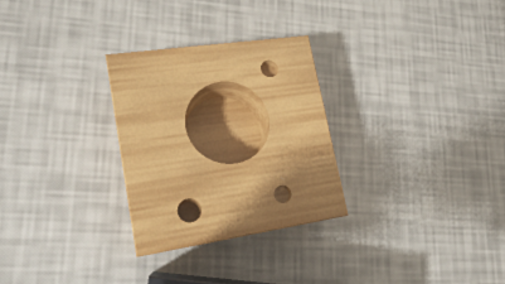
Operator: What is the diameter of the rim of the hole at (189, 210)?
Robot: 0.9 cm
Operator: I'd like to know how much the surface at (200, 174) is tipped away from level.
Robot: 0 deg
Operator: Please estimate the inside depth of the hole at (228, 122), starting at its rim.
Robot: 1.7 cm
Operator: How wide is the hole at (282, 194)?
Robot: 0.7 cm
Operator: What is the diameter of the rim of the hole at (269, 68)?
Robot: 0.7 cm
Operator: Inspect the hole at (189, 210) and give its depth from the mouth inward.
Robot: 1.2 cm
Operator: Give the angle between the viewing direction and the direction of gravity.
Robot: 18 deg
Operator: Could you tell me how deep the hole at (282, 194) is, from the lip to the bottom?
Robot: 0.3 cm
